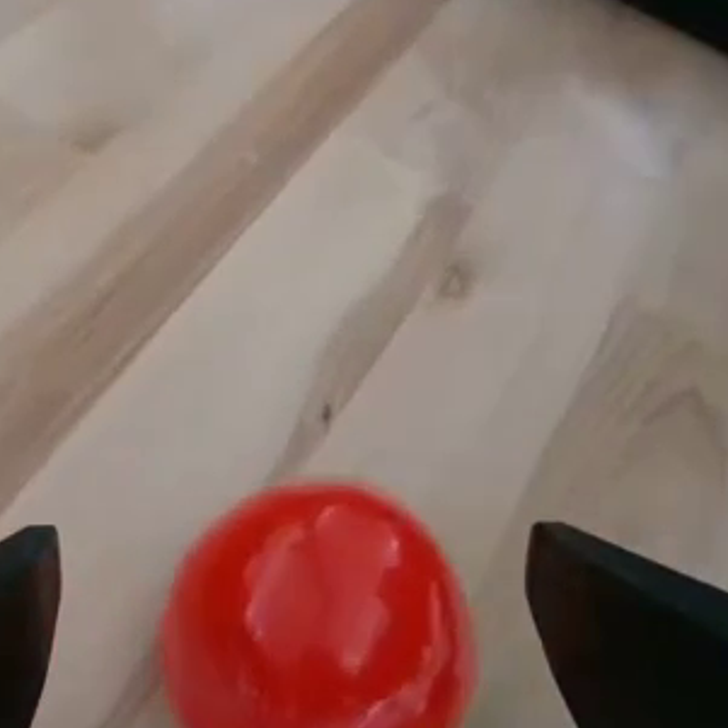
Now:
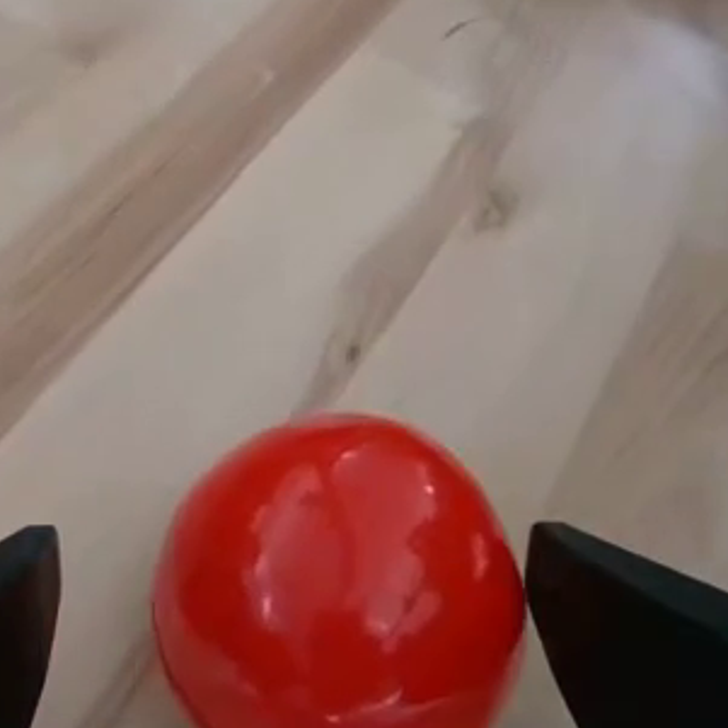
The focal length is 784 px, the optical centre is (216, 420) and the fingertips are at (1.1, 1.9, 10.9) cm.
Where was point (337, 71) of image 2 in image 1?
[315, 153]
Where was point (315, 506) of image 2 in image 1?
[299, 556]
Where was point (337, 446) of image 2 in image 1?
[316, 507]
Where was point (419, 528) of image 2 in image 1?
[385, 579]
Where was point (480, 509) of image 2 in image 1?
[437, 561]
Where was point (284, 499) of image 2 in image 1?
[272, 550]
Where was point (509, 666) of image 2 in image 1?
[460, 696]
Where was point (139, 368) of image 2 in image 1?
[139, 428]
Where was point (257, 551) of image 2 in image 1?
[249, 595]
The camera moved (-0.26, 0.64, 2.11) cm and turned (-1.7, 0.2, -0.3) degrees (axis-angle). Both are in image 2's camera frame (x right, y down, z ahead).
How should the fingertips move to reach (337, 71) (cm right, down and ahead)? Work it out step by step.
Same point in image 1: (315, 153)
Lens distortion: small
Without the rotation = (315, 153) rotated by (1.7, -0.2, 0.3) degrees = (315, 127)
Shift in y = 127 − 71 = 56 px
Pixels from centre = 127 − 420 = -293 px
Depth = (focal length × move down − pixels from centre × move ahead) / shift = (784 × 0.64 − (-293) × 2.11) / 56 = (501.76 − (-618.23)) / 56 = 1119.99 / 56 = 20.0 cm
Right of the camera = (x − centre x) × depth / focal length = (337 − 216) × 20.0 / 784 = 3.1 cm
Down from the camera = (y − centre y) × depth / focal length = (71 − 420) × 20.0 / 784 = -8.9 cm
From the fingertips = (right, down, depth) − fingertips = (3.1, -8.9, 20.0) − (1.1, 1.9, 10.9) = (2.0, -10.8, 9.1) cm
If I closed now, would that point be between the fingertips? no
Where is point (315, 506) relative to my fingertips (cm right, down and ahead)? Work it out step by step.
Same point in image 1: (299, 556)
Lens distortion: small
Without the rotation = (299, 556) rotated by (1.7, -0.2, 0.3) degrees = (295, 533)
Shift in y = 533 − 506 = 27 px
Pixels from centre = 533 − 420 = 113 px
Depth = (focal length × move down − pixels from centre × move ahead) / shift = (784 × 0.64 − 113 × 2.11) / 27 = (501.76 − 238.43) / 27 = 263.33 / 27 = 9.8 cm
Right of the camera = (x − centre x) × depth / focal length = (315 − 216) × 9.8 / 784 = 1.2 cm
Down from the camera = (y − centre y) × depth / focal length = (506 − 420) × 9.8 / 784 = 1.1 cm
From the fingertips = (right, down, depth) − fingertips = (1.2, 1.1, 9.8) − (1.1, 1.9, 10.9) = (0.1, -0.8, -1.1) cm
If I closed now, would that point be between the fingertips? maybe
